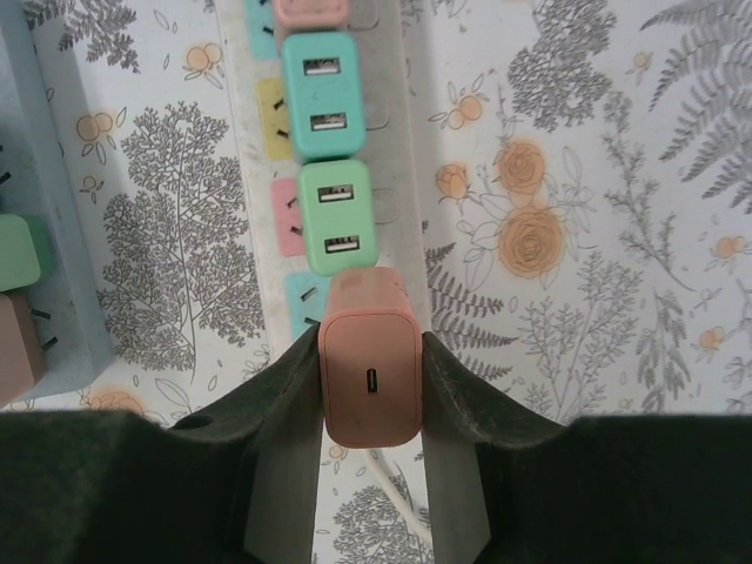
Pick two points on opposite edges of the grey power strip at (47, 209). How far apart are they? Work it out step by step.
Real span ≈ 16.0 cm
Endpoints: (27, 24), (68, 390)
Apparent span = √((68 − 27)² + (390 − 24)²) = 368 px
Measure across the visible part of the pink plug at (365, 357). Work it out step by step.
Real span ≈ 2.7 cm
Endpoints: (321, 357), (421, 357)
Apparent span = 421 − 321 = 100 px
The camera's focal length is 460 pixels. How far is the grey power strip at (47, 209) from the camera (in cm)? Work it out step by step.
Depth = focal length × real span / apparent span = 460 × 16.0 / 368 = 20.0 cm
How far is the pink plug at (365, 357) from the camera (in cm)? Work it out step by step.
Depth = focal length × real span / apparent span = 460 × 2.7 / 100 = 12.4 cm
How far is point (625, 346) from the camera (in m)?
0.280
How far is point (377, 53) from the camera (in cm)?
20.3
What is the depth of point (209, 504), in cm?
5.6
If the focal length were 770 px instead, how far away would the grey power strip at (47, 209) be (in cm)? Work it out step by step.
Depth = focal length × real span / apparent span = 770 × 16.0 / 368 = 33.5 cm
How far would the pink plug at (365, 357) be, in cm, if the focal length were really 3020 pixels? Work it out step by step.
Depth = focal length × real span / apparent span = 3020 × 2.7 / 100 = 81.5 cm
